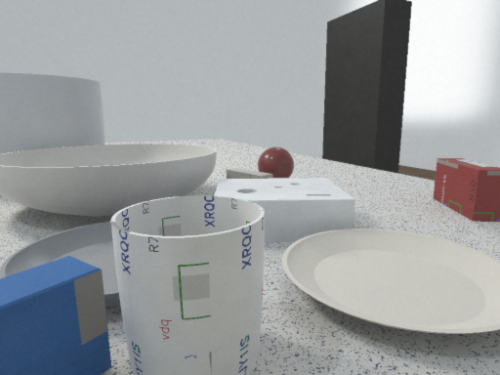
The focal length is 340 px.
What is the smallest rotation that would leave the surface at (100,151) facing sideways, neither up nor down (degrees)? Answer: roughly 7 deg
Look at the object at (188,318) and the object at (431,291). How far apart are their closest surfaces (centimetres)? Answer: roughly 3.1 cm
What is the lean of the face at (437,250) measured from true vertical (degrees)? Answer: roughly 61 deg
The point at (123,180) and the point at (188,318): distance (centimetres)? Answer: roughly 21.5 cm
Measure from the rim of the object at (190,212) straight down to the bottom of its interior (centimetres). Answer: roughly 6.1 cm
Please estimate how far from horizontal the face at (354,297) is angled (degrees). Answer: roughly 0 deg
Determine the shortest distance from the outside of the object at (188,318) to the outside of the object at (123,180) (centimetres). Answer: roughly 15.5 cm
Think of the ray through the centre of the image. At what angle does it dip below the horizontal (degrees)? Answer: roughly 12 deg
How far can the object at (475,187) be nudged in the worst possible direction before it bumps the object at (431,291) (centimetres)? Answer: roughly 11.4 cm
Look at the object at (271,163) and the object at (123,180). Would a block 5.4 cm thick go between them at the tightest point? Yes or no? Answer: yes
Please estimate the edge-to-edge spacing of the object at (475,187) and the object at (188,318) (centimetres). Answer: roughly 27.9 cm
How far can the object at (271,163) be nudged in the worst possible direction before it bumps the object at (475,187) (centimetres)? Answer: roughly 19.1 cm
